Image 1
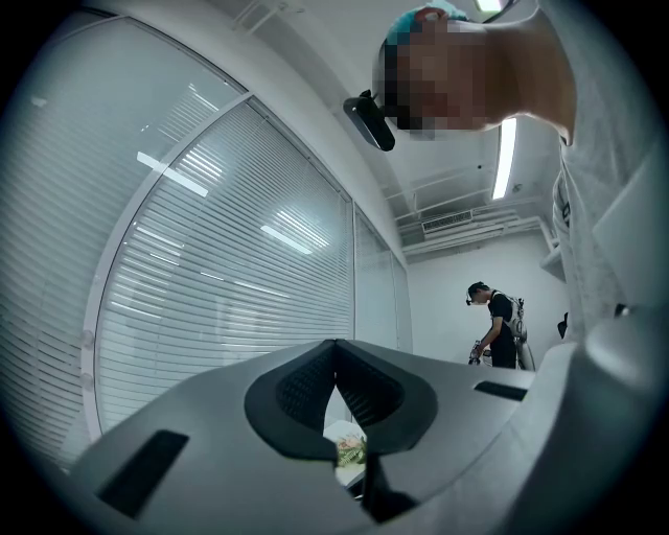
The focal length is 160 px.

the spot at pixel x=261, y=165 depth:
2.0 ft
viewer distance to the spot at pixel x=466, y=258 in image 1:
8.4 ft
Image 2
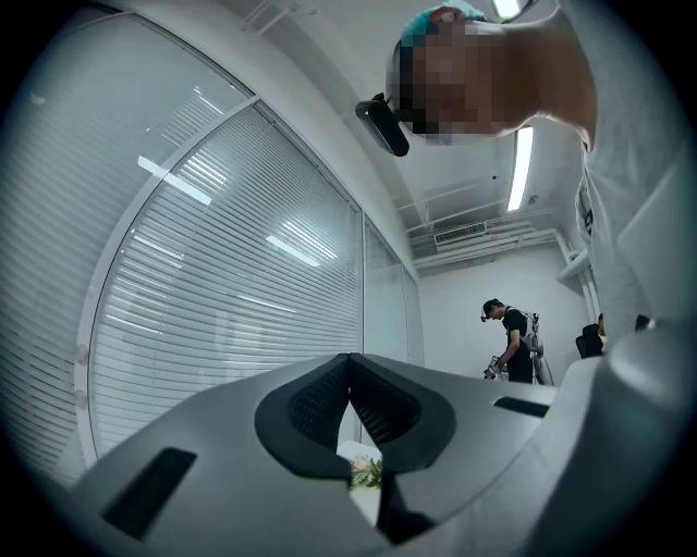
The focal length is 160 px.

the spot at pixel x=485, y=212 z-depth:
7.7 ft
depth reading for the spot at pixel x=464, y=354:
7.3 ft
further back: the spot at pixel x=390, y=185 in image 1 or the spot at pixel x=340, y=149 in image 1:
the spot at pixel x=390, y=185 in image 1
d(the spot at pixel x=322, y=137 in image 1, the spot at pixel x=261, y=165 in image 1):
2.7 ft
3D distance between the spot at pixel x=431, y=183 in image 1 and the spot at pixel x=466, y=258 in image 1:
5.4 ft
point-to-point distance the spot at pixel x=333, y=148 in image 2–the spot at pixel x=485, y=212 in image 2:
9.4 ft
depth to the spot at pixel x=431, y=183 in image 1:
6.9 ft
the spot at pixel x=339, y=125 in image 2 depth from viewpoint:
4.4 ft
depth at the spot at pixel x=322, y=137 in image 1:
3.6 ft
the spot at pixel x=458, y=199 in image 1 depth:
7.0 ft
